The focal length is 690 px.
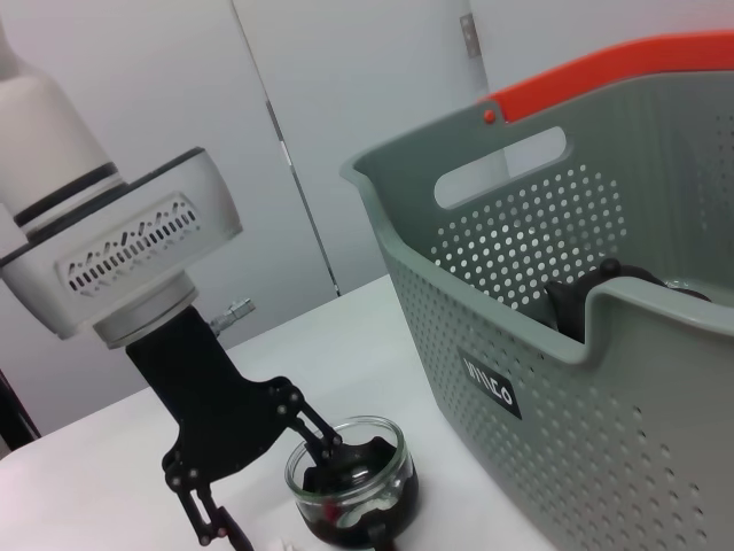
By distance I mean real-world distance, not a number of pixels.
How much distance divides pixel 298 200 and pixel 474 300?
51.2cm

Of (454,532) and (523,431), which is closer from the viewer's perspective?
(523,431)

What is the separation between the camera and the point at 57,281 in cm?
31.3

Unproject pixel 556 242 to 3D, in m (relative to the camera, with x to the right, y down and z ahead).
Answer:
(0.141, -0.028, 0.536)

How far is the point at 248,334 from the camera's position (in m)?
0.823

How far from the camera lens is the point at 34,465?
0.633 meters

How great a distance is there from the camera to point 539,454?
12.68 inches

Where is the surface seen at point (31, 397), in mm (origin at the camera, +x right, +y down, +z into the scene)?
(-390, 134, 798)

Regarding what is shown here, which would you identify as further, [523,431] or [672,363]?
[523,431]

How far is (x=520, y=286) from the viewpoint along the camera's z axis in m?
0.537

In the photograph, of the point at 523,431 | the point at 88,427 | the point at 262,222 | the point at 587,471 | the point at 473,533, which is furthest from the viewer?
the point at 262,222

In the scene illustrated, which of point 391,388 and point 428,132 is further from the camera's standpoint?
point 391,388

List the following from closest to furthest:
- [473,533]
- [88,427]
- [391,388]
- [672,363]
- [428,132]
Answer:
1. [672,363]
2. [473,533]
3. [428,132]
4. [391,388]
5. [88,427]

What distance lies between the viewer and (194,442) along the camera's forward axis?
37.2cm

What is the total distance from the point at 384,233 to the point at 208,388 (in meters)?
0.129

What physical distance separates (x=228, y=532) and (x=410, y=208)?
0.237 meters

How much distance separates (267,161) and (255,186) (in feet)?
0.103

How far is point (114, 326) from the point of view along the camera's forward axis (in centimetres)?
33.6

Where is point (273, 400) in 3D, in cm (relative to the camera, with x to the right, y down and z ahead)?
(-5.7, 6.8, 39.1)

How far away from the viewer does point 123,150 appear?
2.380 feet

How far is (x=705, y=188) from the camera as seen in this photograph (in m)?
0.499

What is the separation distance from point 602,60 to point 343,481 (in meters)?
0.344

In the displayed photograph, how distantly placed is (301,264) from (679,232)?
16.68 inches
